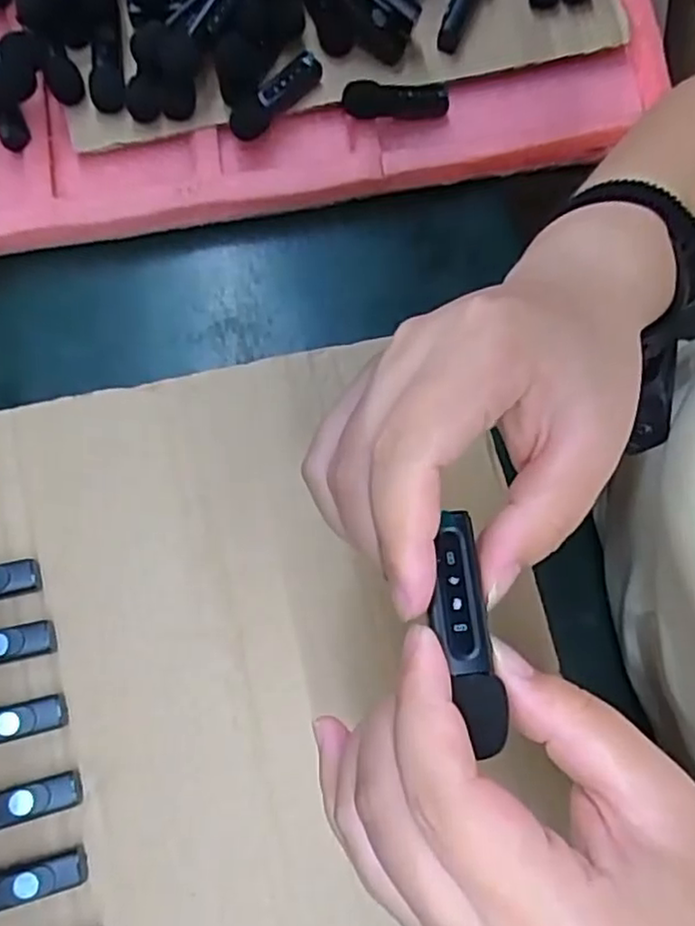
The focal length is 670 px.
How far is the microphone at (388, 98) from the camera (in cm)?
40.1
